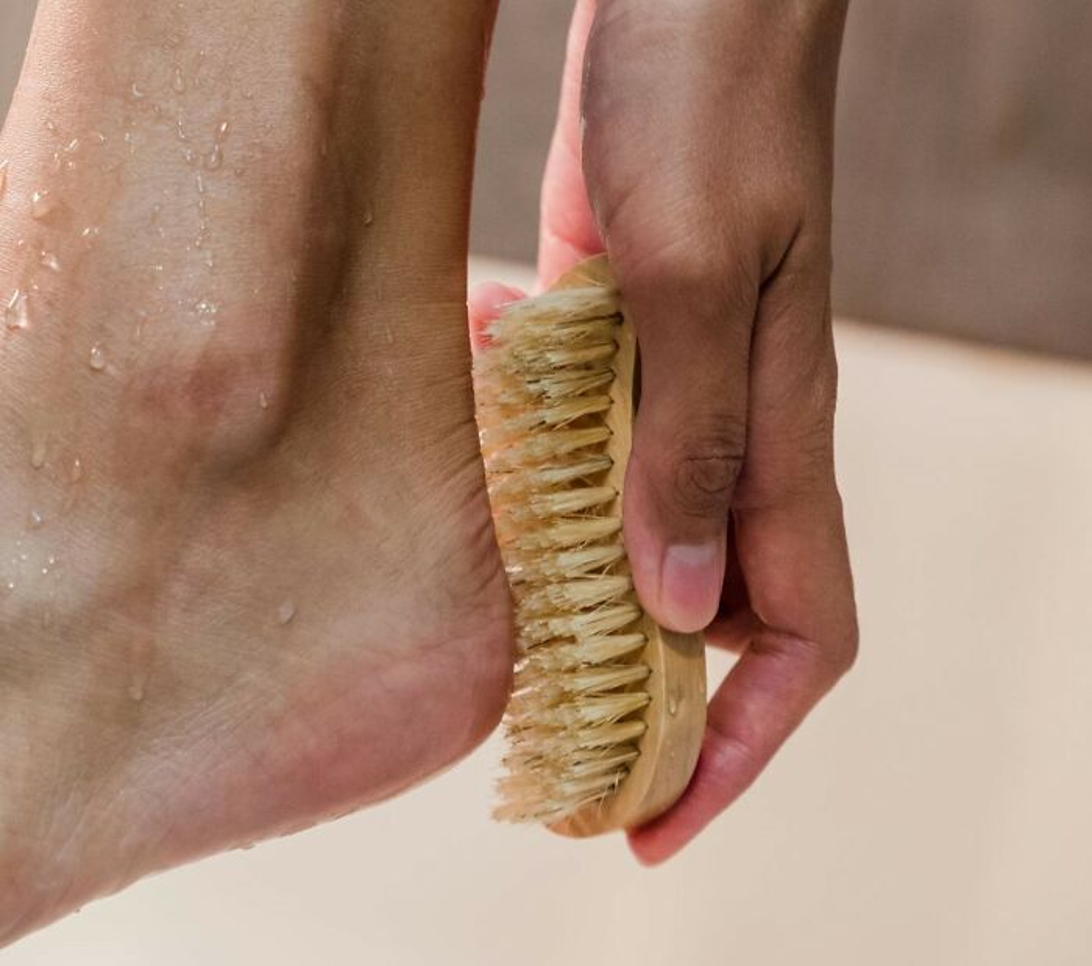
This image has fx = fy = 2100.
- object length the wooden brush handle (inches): 5
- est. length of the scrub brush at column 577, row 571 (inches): 5
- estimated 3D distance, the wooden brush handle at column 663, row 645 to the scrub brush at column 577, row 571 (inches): 1
